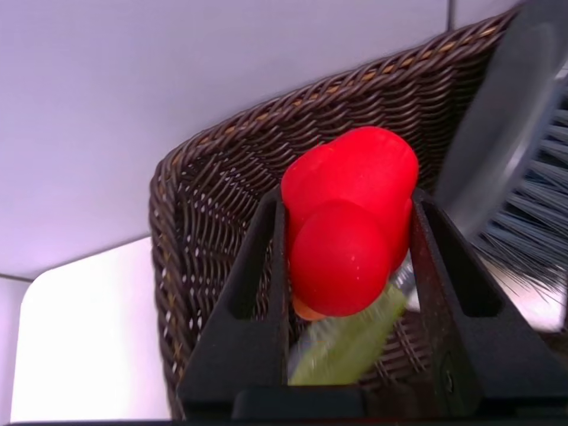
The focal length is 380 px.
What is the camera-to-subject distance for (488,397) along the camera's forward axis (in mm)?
60

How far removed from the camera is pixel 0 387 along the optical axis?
0.338 m

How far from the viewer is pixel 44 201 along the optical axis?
0.271m

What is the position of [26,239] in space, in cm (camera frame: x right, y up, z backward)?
(-20.1, -2.1, -31.3)

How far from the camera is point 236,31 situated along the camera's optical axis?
0.174 metres

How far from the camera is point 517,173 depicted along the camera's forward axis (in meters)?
0.135

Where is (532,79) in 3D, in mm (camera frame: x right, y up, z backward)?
(95, 51, -138)

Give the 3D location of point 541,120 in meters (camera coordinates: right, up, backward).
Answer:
(0.095, 0.034, -0.133)

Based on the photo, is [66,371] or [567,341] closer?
[567,341]

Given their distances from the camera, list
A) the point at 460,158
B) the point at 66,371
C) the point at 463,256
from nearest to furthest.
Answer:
the point at 463,256 < the point at 460,158 < the point at 66,371

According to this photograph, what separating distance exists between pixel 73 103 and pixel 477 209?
0.195 m

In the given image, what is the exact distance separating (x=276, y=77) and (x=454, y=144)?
0.098 meters

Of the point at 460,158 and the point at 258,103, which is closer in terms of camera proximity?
the point at 460,158

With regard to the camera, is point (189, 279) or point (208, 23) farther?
point (189, 279)

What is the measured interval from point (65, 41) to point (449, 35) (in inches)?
6.97

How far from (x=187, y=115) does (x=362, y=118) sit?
99mm

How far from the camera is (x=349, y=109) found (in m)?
0.205

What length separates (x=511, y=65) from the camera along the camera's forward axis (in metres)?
0.154

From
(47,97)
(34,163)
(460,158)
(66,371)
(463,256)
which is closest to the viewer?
(463,256)

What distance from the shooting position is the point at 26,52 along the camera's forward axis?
0.168 metres

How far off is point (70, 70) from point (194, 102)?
0.057 m

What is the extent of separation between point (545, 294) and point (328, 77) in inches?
6.36

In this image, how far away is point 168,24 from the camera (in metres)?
0.166
